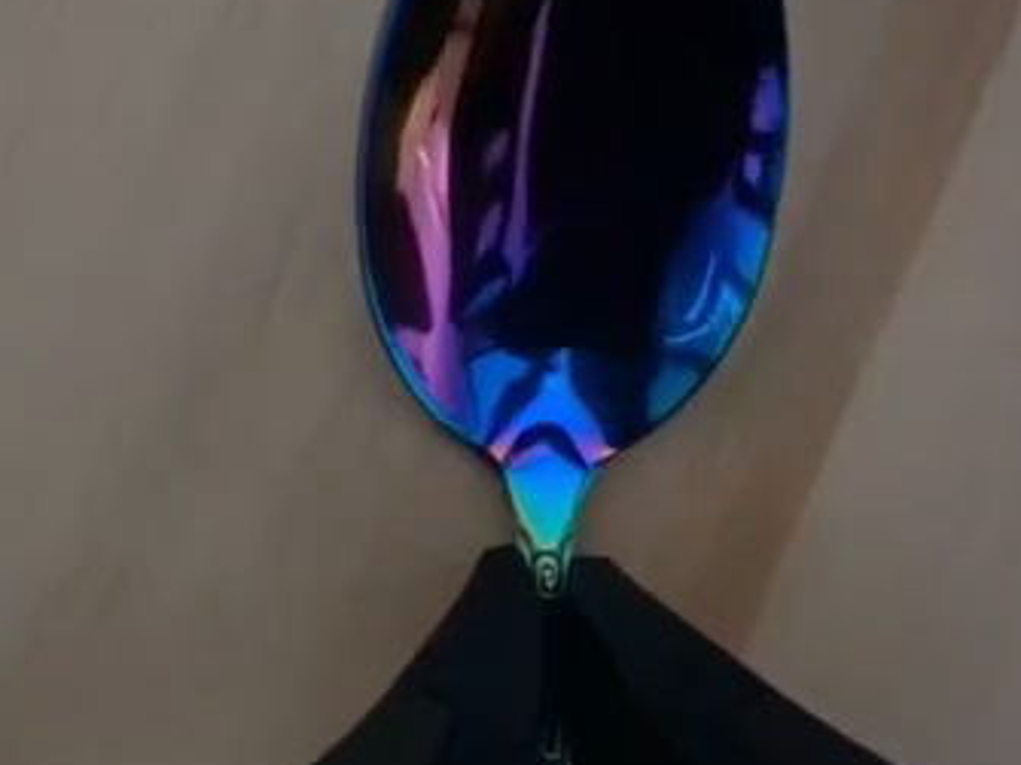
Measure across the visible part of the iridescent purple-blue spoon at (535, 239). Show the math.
Real size ≈ 4.0 cm
Endpoints: (364, 239), (769, 239)
Size in pixels = 769 − 364 = 405 px
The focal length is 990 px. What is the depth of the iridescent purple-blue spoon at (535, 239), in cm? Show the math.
Depth = focal length × real size ÷ size in pixels = 990 × 4.0 ÷ 405 = 9.8 cm
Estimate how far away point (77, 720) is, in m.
0.099
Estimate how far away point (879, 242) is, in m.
0.102
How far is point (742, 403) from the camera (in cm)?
10.2
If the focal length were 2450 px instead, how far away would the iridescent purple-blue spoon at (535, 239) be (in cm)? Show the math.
Depth = focal length × real size ÷ size in pixels = 2450 × 4.0 ÷ 405 = 24.2 cm
